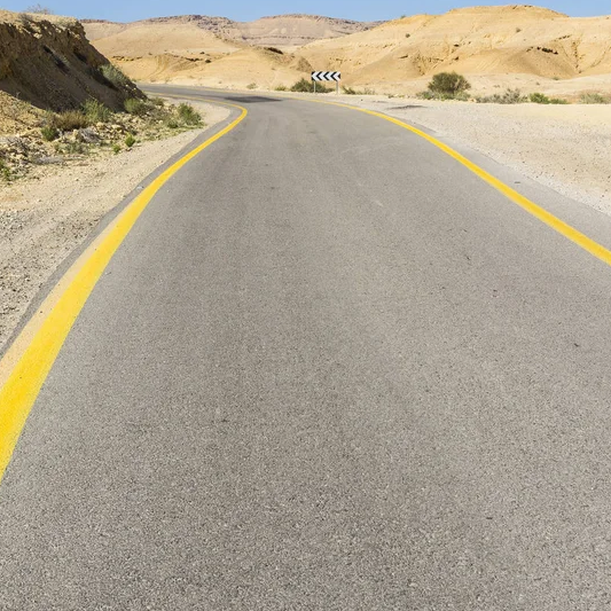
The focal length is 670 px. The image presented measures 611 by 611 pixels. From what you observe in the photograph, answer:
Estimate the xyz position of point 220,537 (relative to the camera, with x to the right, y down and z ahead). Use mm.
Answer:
(-285, 778, 2271)

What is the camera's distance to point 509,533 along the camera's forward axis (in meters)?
2.27

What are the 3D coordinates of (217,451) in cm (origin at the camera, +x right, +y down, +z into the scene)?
(-36, 60, 276)

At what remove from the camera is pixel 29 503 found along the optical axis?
2.47m

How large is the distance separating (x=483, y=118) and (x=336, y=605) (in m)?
16.0

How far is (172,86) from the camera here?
44819mm

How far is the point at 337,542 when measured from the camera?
224 centimetres

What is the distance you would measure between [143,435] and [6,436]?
60cm

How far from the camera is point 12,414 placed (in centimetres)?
309

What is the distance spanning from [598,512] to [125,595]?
1590mm

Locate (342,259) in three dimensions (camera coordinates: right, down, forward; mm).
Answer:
(284, -356, 5232)

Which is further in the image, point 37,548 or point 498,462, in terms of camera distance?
point 498,462

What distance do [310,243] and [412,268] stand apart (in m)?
1.07

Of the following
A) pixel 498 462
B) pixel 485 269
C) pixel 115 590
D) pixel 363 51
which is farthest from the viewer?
pixel 363 51

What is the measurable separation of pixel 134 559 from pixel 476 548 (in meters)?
1.10

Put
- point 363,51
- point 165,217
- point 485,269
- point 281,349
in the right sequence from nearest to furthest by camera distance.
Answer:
point 281,349 → point 485,269 → point 165,217 → point 363,51

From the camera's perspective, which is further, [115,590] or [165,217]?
[165,217]

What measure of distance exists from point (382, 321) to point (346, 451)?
1398 millimetres

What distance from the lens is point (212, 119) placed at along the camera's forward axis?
20282mm

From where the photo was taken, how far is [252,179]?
8767 millimetres

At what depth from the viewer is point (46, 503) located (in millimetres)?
2465

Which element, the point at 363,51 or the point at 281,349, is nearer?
the point at 281,349

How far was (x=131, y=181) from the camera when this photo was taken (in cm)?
915
